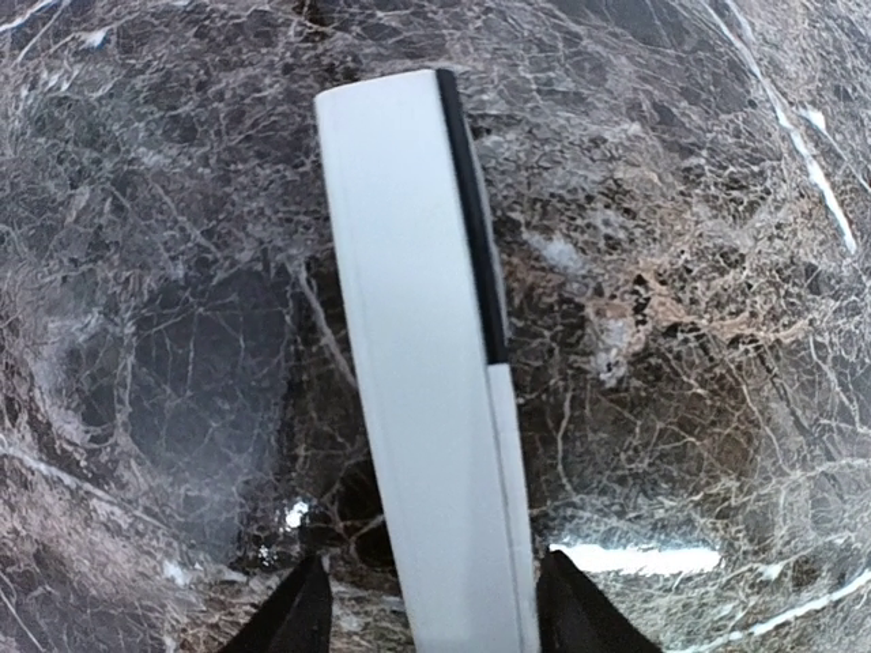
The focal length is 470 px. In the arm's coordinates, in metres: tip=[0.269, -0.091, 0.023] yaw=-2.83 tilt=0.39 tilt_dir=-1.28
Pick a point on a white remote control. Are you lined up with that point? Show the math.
White remote control: pixel (415, 369)
Where the gripper would land: (435, 575)
Offset right in the picture ≈ -0.002 m
Offset up in the picture ≈ 0.048 m
Picture right, in the arm's axes = (cos(yaw), sin(yaw)) = (cos(-2.83), sin(-2.83)) = (-0.952, -0.307)
Picture up, in the arm's axes = (-sin(yaw), cos(yaw)) = (0.307, -0.952)
Move = offset right * picture right + offset up * picture up = -0.002 * (-0.952, -0.307) + 0.048 * (0.307, -0.952) = (0.017, -0.045) m
Target = tip + move = (0.269, -0.091) + (0.017, -0.045) = (0.286, -0.136) m
Length of the move = sqrt(0.017^2 + (-0.045)^2) = 0.048 m
Lined up (within 0.02 m)? 0.048 >= 0.02, so no
